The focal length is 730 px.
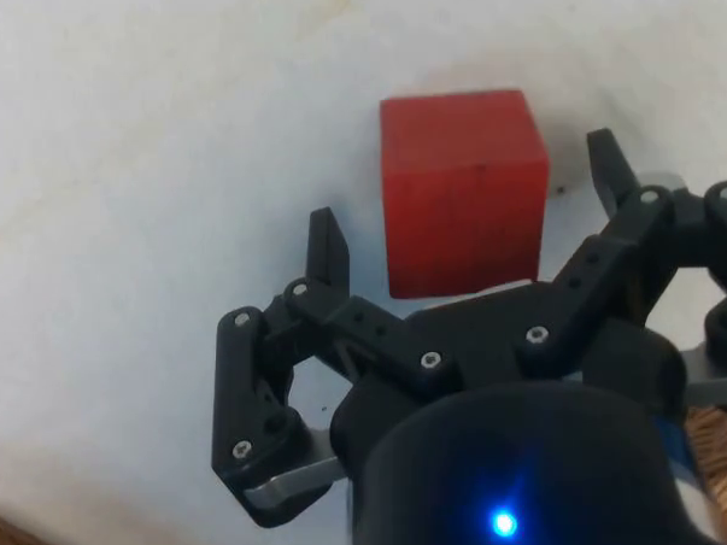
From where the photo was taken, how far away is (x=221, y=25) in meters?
0.237

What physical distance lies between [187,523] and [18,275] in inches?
6.85

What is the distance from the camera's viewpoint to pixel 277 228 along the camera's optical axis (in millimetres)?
283

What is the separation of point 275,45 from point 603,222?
138 millimetres

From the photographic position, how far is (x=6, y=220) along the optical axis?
0.281m

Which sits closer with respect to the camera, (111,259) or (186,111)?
(186,111)

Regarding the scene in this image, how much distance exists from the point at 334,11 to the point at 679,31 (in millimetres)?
111

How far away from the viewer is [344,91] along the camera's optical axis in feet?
0.820

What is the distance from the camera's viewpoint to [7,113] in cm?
25.5

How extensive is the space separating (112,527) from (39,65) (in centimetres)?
25.9

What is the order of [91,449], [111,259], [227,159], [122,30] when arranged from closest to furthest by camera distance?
[122,30], [227,159], [111,259], [91,449]

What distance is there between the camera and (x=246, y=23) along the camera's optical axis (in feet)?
0.776

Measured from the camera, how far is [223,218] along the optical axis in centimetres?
28.0

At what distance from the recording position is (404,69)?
0.805ft

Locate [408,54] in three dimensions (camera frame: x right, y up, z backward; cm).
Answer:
(1.5, 7.1, -24.3)

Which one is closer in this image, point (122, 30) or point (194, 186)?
point (122, 30)

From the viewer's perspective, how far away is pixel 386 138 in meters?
0.234

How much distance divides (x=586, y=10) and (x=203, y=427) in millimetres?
245

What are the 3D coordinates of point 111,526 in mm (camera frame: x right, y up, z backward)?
(-136, -137, -399)

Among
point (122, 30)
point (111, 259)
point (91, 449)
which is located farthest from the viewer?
point (91, 449)

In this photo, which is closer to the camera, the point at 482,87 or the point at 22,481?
the point at 482,87

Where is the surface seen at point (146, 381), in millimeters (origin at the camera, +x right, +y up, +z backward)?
(-98, -49, -332)

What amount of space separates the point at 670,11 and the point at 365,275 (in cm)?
14.2
